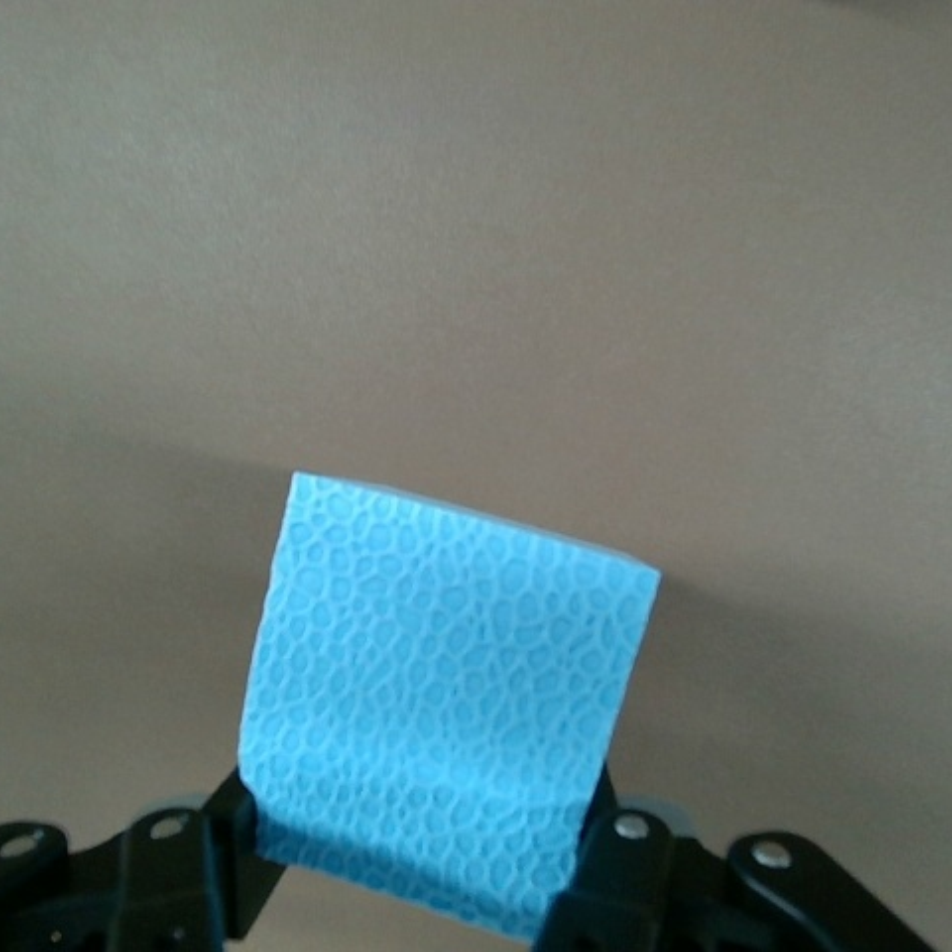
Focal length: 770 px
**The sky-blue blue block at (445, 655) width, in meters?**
approx. 0.056 m

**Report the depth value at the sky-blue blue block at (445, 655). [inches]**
approx. 4.6 in

